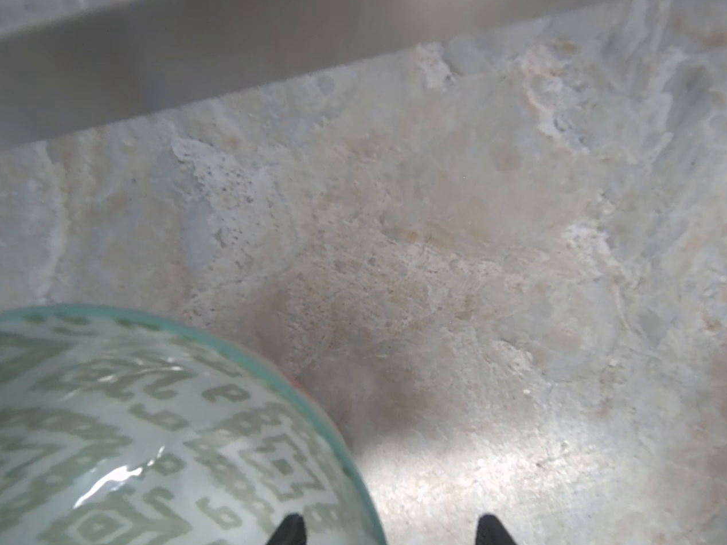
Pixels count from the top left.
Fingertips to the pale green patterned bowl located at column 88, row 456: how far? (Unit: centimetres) ~9.6 centimeters
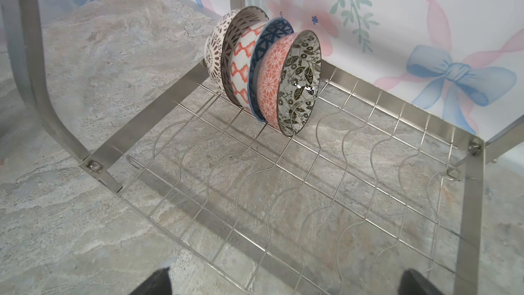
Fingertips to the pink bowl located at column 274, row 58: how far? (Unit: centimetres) ~20.6 centimeters
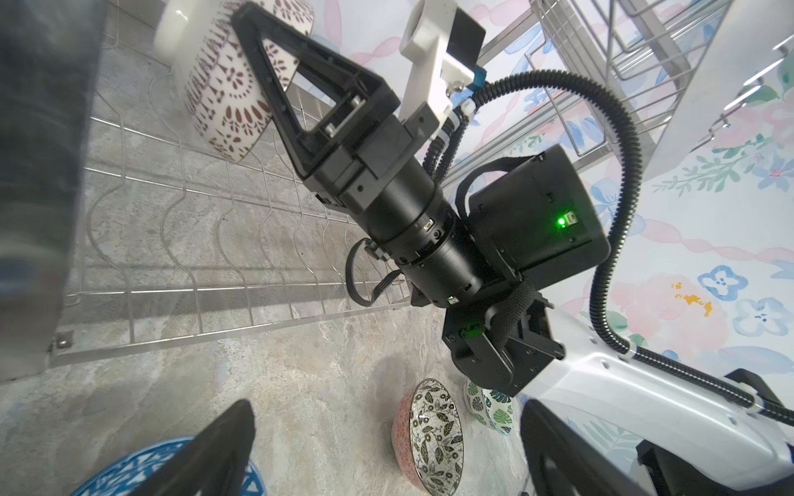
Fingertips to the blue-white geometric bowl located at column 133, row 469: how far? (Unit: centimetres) ~16.4 centimeters
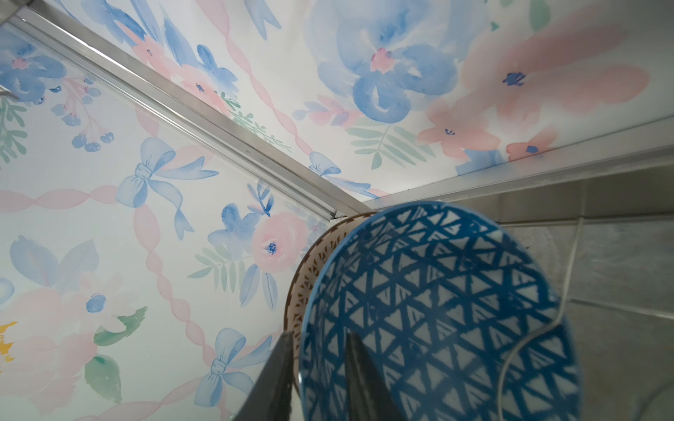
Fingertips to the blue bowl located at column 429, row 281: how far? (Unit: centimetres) ~8.0 centimeters
